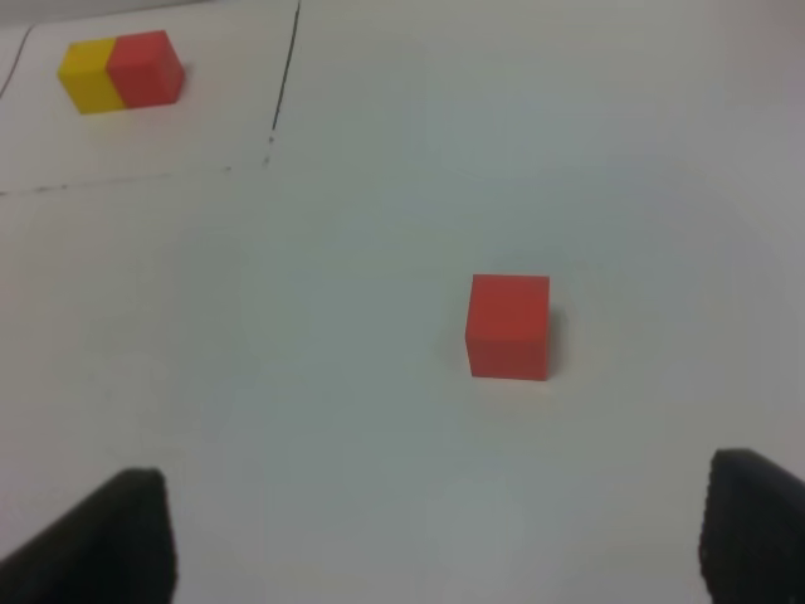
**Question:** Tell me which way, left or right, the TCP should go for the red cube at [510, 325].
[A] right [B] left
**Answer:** A

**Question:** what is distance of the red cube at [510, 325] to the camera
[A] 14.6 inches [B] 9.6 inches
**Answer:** A

